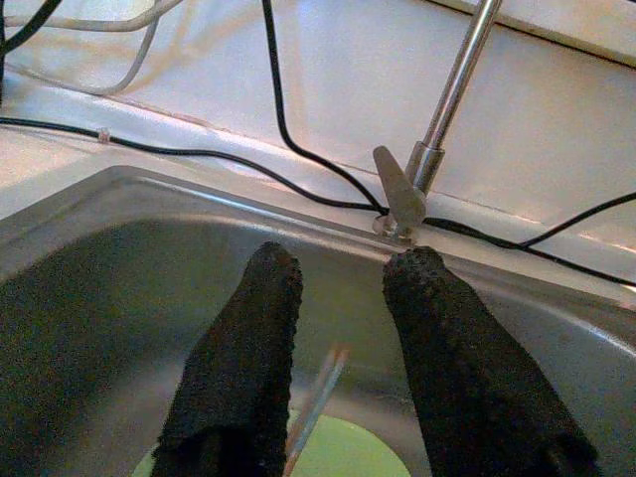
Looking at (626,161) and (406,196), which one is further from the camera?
(626,161)

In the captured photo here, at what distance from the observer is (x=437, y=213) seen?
1.410 feet

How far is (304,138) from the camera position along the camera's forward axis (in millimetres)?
408

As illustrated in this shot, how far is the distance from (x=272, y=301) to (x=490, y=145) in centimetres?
39.2

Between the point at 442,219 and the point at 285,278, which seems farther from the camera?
the point at 442,219

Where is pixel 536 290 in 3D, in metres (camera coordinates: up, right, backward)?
(-0.053, 0.204, -0.366)

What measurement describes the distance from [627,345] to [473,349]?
35.8cm

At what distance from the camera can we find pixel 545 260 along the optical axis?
0.431 metres

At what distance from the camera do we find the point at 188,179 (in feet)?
1.212

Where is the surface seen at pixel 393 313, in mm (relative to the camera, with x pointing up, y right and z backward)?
(-19, 18, -95)

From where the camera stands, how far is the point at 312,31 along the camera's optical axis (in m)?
0.363

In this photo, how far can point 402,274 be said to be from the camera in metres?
0.095

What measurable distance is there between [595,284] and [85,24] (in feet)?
1.775

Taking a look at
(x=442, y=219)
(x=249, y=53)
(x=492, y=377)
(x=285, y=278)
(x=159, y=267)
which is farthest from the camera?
(x=442, y=219)

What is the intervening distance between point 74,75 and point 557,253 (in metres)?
0.536

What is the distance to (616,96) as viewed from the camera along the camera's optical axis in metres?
0.377

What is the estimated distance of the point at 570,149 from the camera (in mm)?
403
